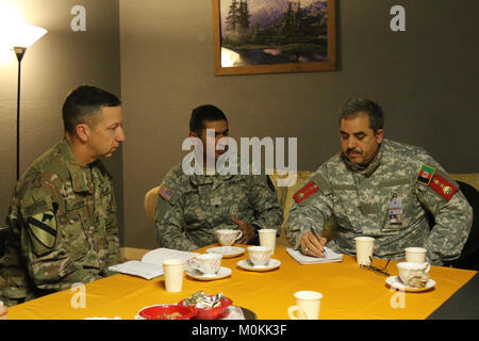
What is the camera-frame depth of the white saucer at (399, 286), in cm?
168.5
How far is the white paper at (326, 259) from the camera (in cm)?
207.6
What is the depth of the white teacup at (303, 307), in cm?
136.5
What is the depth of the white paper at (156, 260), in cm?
199.7
